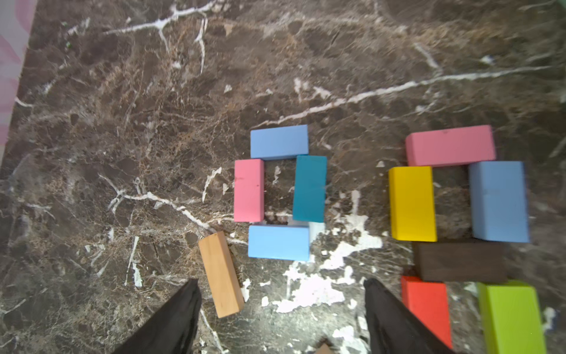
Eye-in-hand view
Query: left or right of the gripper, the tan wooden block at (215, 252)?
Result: Relative to the gripper, the tan wooden block at (215, 252) is on the left.
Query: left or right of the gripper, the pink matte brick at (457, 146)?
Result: Relative to the gripper, the pink matte brick at (457, 146) is on the right.
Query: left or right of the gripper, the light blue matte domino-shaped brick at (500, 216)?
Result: Relative to the gripper, the light blue matte domino-shaped brick at (500, 216) is on the right.
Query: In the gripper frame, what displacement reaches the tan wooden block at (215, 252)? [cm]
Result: Measured from the fingertips in the end effector's frame, the tan wooden block at (215, 252) lies 6.9 centimeters left, 6.8 centimeters down and 8.8 centimeters forward.
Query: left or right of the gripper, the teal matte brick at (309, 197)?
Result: Relative to the gripper, the teal matte brick at (309, 197) is on the right.
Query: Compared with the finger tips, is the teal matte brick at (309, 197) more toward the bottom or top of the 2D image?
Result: The teal matte brick at (309, 197) is closer to the top edge than the finger tips.
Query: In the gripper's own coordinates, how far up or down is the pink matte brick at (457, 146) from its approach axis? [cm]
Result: The up/down offset of the pink matte brick at (457, 146) from the tool axis, in gripper coordinates, is 3.4 centimeters up.
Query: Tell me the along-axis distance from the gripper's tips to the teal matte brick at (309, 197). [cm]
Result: To be level with the teal matte brick at (309, 197), the gripper must still advance 10.1 centimeters.
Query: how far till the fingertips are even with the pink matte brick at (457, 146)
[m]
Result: Counting only the direction the gripper points, the pink matte brick at (457, 146) is ahead of the jaw tips by 0.103 meters.
